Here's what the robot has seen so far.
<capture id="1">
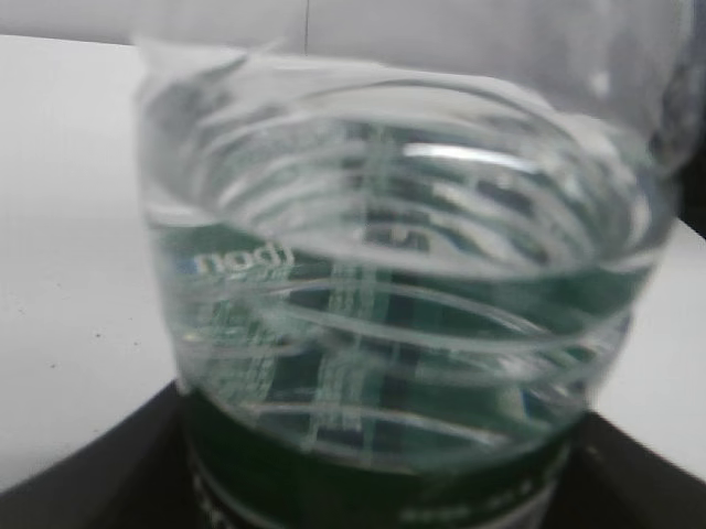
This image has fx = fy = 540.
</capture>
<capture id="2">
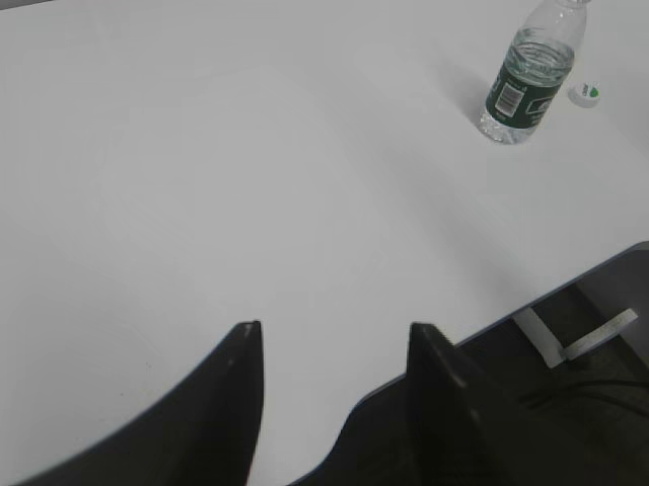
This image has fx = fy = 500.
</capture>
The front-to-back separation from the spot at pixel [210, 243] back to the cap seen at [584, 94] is 18.0 centimetres.
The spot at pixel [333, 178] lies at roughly 50.1 centimetres from the camera.
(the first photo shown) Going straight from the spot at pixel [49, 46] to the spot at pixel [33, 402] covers 25.6 centimetres.
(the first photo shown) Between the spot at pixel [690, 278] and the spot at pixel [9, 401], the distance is 25.5 centimetres.
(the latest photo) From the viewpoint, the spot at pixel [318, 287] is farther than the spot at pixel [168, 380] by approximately 6.1 centimetres.
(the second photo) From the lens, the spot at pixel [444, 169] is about 52.7 centimetres away.
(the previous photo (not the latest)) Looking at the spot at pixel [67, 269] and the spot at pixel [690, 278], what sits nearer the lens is the spot at pixel [67, 269].
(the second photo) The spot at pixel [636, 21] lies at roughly 76.6 centimetres from the camera.
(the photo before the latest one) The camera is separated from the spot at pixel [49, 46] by 30.8 centimetres.
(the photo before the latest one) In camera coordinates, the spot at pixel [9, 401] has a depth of 12.3 centimetres.
